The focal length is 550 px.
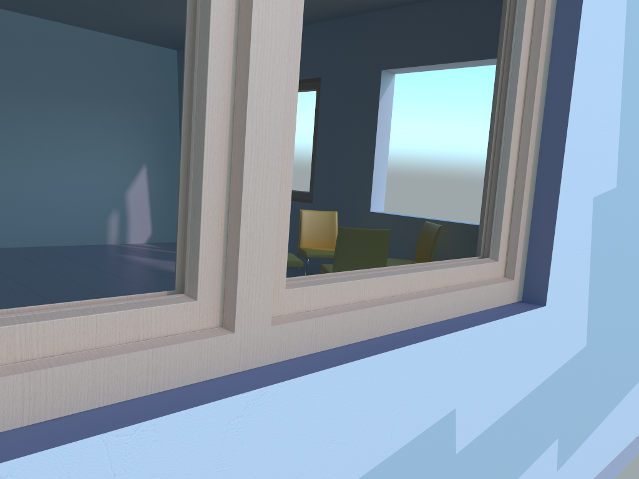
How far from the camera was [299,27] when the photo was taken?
857mm

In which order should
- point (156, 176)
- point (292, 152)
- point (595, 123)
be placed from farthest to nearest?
1. point (156, 176)
2. point (595, 123)
3. point (292, 152)

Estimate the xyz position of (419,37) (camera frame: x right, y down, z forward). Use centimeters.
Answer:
(83, -170, 464)

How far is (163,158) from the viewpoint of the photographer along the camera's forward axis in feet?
23.4

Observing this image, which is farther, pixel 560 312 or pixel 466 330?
pixel 560 312

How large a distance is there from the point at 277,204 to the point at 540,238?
91 centimetres

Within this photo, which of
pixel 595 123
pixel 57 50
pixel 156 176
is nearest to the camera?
pixel 595 123

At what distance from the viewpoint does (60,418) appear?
0.65 meters

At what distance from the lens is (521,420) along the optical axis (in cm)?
145

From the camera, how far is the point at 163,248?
6.67 meters

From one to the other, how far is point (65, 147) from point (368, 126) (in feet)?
11.6

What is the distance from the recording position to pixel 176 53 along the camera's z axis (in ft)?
23.9

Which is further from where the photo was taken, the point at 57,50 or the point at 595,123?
the point at 57,50

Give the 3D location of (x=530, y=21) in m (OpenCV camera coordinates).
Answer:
(0.53, -0.55, 1.39)

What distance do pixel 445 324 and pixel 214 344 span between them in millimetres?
593

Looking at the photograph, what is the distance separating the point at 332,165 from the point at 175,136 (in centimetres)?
283

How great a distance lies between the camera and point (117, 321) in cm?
71

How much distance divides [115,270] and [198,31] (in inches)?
187

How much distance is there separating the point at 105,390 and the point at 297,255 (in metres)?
4.20

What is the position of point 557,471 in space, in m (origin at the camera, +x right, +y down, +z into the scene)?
(0.73, 0.71, 1.71)

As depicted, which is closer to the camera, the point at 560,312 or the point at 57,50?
the point at 560,312

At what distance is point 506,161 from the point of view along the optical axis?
1.41 metres

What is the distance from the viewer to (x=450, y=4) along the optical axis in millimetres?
4419
